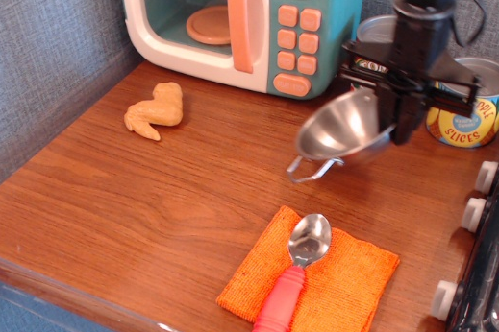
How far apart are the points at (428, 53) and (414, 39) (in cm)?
1.3
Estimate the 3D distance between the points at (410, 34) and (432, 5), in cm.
2.6
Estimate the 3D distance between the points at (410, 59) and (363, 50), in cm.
3.9
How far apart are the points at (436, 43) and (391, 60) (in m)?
0.032
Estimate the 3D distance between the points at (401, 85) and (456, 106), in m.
0.042
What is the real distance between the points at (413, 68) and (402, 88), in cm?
2.4
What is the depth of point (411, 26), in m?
0.392
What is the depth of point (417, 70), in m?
0.410
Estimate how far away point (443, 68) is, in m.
0.415
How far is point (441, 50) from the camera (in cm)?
42.7
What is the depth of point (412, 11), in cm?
38.0
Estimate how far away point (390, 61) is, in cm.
41.7
